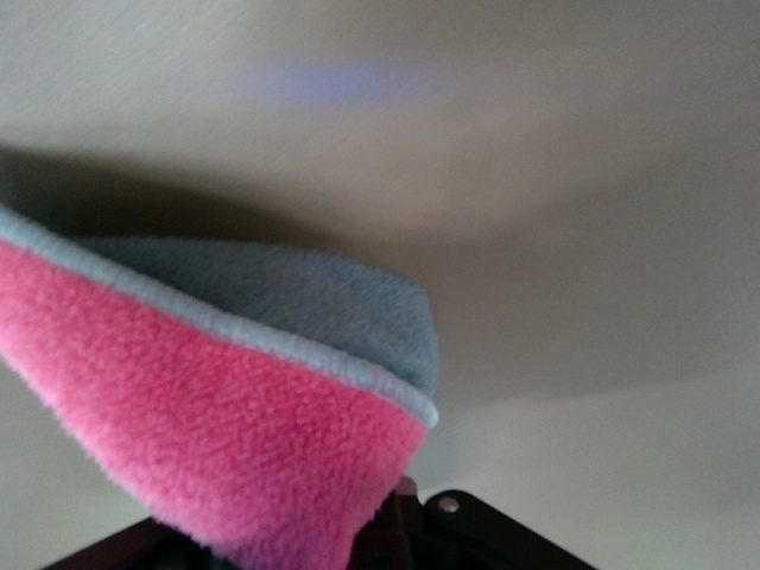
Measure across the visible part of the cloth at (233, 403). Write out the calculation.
True size ~ 9.2 cm
Opposite edges: (14, 369), (424, 433)
Apparent size = sqrt((424 - 14)**2 + (433 - 369)**2) = 415 px
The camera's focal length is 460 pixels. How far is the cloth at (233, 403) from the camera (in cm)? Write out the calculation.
Depth = focal length * true size / apparent size = 460 * 9.2 / 415 = 10.2 cm
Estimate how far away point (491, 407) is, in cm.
16.8
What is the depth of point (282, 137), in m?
0.120
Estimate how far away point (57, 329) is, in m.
0.095
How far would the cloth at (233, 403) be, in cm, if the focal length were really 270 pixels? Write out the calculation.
Depth = focal length * true size / apparent size = 270 * 9.2 / 415 = 6.0 cm
